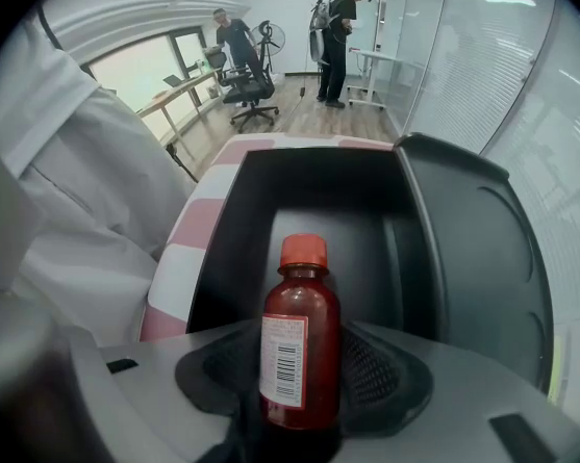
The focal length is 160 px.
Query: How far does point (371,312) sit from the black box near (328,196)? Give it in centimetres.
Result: approx. 12.7 centimetres
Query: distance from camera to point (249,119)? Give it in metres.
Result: approx. 1.518 metres
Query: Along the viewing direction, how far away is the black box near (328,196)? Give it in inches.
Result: approx. 6.8 inches
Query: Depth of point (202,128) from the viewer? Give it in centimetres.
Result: approx. 170.1 centimetres
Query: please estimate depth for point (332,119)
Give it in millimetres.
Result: approx. 1491 millimetres
